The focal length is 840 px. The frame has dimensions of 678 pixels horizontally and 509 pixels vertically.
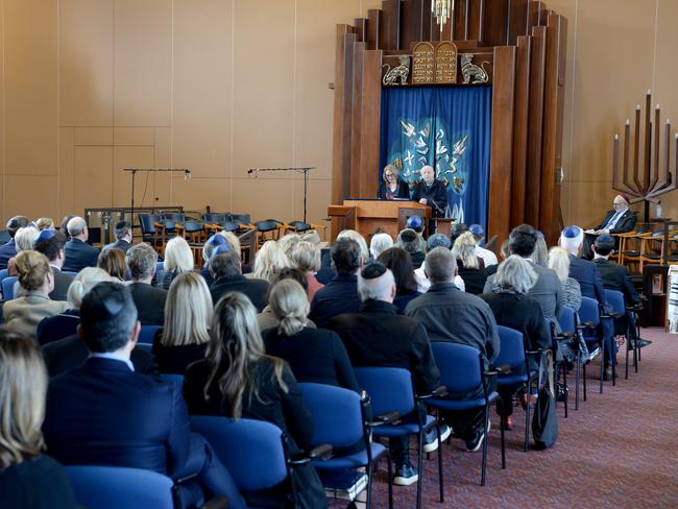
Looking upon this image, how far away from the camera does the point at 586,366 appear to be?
25.6 ft

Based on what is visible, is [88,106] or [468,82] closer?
[468,82]

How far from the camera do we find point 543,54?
13.3 meters

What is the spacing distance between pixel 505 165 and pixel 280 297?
34.8ft

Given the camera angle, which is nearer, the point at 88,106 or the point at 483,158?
the point at 483,158

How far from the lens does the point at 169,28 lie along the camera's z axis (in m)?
16.7

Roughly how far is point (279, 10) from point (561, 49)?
5438mm

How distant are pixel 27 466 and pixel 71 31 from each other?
17.1 m

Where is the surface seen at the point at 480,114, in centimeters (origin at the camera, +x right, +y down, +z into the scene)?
(231, -229, 1377)

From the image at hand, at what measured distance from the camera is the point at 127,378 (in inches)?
96.5

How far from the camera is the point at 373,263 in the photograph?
4148 millimetres

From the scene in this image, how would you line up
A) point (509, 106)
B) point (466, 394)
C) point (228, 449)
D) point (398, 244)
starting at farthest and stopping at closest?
1. point (509, 106)
2. point (398, 244)
3. point (466, 394)
4. point (228, 449)

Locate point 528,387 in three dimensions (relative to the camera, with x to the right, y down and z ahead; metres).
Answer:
(1.12, 0.79, 5.00)

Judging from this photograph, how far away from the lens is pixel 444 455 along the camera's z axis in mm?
5047

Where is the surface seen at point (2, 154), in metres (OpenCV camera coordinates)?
(-7.23, -2.14, 18.11)

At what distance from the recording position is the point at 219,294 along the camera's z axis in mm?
4934

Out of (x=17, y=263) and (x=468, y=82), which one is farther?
(x=468, y=82)

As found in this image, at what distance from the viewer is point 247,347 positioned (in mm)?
2965

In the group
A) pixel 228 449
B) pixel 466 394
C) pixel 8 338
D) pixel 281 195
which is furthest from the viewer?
pixel 281 195

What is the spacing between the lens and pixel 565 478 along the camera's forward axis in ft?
15.3

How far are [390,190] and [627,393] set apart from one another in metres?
6.07

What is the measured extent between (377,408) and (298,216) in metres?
12.3

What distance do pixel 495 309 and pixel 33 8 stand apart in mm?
15478
